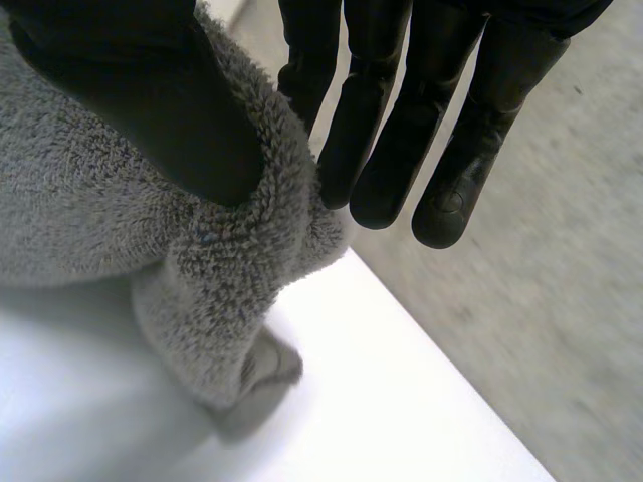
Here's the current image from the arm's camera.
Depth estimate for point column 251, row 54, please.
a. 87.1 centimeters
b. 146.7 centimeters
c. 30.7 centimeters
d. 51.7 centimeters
a
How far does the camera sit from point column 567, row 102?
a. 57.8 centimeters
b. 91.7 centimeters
a
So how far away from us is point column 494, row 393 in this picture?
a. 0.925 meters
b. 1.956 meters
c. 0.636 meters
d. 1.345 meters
c
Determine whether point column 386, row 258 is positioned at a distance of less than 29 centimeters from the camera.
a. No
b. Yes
a
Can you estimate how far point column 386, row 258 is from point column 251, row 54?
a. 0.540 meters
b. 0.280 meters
a
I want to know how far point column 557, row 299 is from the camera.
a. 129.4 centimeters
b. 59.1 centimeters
b
